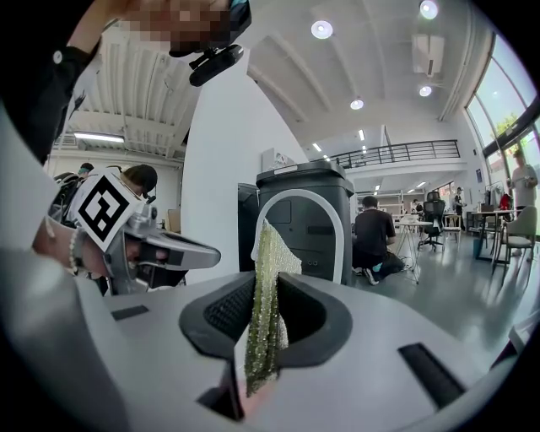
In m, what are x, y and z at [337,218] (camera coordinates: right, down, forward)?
(0.128, 0.013, 0.217)

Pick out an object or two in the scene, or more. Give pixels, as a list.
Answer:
- scrubber [268,278]

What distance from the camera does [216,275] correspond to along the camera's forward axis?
544 mm

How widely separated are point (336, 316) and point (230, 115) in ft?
2.90

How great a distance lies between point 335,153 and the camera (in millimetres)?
5053

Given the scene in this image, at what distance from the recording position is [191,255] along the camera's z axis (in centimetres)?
13.7

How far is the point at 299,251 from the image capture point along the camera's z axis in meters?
0.62

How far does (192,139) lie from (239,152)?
26.3cm

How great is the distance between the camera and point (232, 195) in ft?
2.10

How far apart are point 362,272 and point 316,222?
4.631 feet

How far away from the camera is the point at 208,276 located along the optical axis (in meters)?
0.52

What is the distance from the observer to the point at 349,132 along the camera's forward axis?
4.07 m

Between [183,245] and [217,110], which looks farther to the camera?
[217,110]

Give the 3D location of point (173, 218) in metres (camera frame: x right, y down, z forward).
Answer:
(-1.061, 0.081, 1.220)

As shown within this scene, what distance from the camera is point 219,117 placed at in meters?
0.57

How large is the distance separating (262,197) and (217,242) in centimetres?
38.0

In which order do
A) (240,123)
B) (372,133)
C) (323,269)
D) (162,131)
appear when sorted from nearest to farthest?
1. (323,269)
2. (240,123)
3. (162,131)
4. (372,133)

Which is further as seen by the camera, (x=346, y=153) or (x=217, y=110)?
(x=346, y=153)
